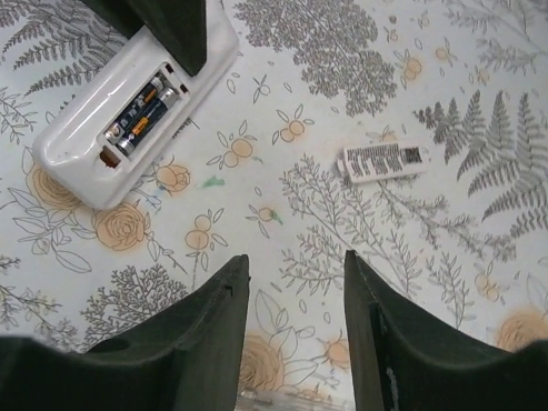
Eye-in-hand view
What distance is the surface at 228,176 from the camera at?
Roughly 26.0 cm.
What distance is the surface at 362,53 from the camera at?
Roughly 28.9 cm.
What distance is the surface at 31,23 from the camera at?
Roughly 26.8 cm.
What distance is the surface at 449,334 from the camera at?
Roughly 7.9 cm.
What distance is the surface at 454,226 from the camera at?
Roughly 26.9 cm.
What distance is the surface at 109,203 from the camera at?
Roughly 22.3 cm.
